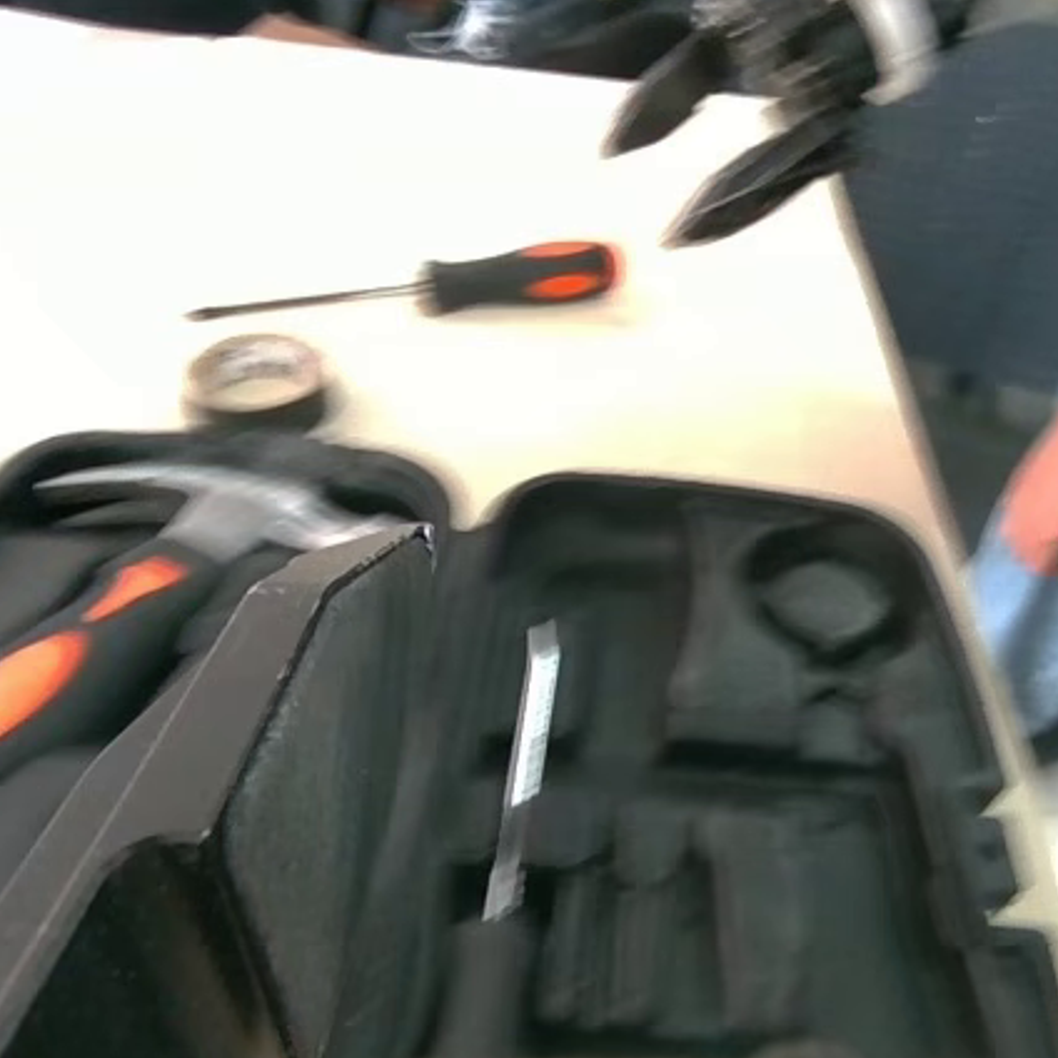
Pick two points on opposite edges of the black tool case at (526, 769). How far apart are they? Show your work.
Actual size ≈ 23.3 cm
Edge pixels: (23, 769), (999, 769)
Apparent size = 999 − 23 = 976 px
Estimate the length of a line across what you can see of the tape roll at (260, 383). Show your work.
Actual size ≈ 5.0 cm
Edge pixels: (185, 383), (328, 383)
Apparent size = 328 − 185 = 143 px
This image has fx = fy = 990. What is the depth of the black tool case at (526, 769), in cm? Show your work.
Depth = focal length × actual size / apparent size = 990 × 23.3 / 976 = 23.6 cm
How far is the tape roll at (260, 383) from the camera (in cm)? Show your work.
Depth = focal length × actual size / apparent size = 990 × 5.0 / 143 = 34.6 cm
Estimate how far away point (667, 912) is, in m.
0.22
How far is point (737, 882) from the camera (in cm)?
22.6
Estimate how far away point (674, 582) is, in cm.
31.0
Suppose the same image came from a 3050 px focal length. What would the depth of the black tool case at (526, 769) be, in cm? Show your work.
Depth = focal length × actual size / apparent size = 3050 × 23.3 / 976 = 72.8 cm
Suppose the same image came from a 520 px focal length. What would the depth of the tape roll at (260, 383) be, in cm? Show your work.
Depth = focal length × actual size / apparent size = 520 × 5.0 / 143 = 18.2 cm
